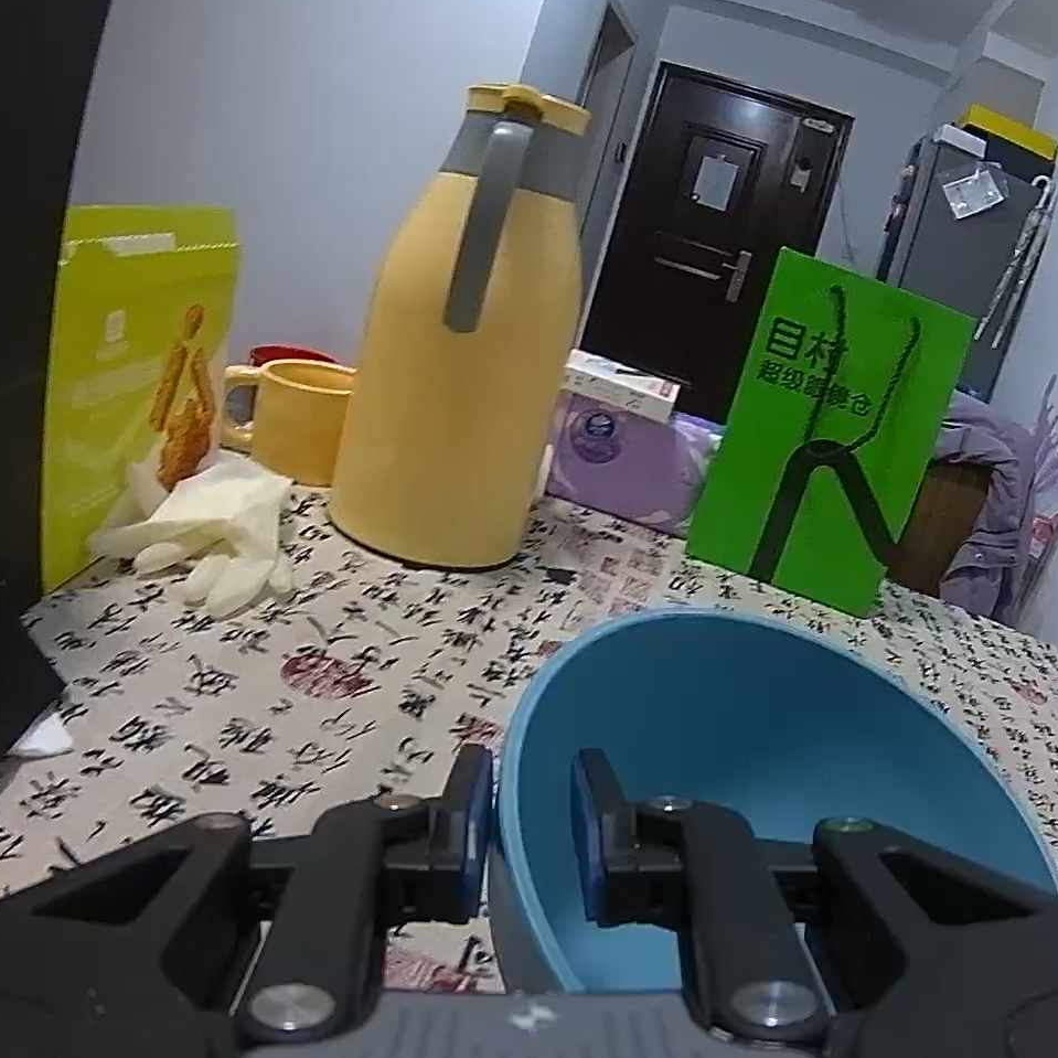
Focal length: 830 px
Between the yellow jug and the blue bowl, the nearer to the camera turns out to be the blue bowl.
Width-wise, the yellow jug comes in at 134 mm.
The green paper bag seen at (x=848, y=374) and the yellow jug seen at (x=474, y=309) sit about 336 mm from each other.
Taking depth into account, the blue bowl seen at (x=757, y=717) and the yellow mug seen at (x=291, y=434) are 492 mm apart.
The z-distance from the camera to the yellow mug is 619 mm.
